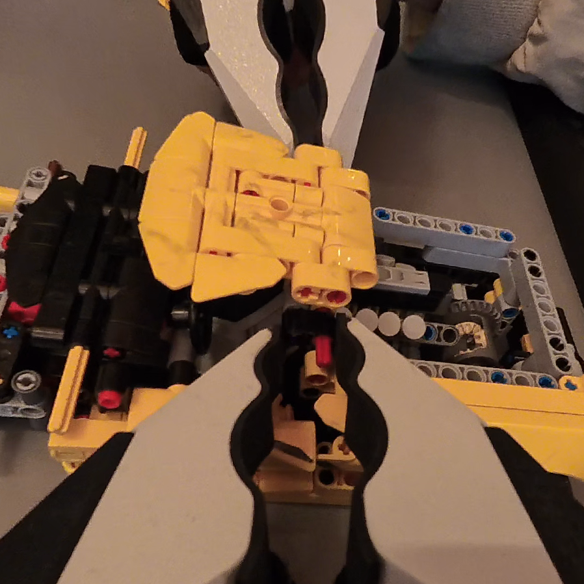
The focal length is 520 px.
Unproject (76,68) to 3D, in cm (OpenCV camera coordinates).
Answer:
(-10.7, -10.7, 29.5)

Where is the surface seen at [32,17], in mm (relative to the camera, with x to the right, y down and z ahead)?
(-136, -139, 316)

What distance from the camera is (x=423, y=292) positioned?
0.178 m

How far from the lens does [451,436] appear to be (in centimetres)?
8.9

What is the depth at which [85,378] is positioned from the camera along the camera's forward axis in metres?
0.140

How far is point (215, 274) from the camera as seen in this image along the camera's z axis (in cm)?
13.0

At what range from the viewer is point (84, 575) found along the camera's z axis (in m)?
0.065

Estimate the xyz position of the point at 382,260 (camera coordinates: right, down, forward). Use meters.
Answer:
(0.031, -0.008, 0.181)

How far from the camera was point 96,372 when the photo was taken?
142 mm

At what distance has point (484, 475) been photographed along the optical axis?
0.263ft

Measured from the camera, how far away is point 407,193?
0.945 feet

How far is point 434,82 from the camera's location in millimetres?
375
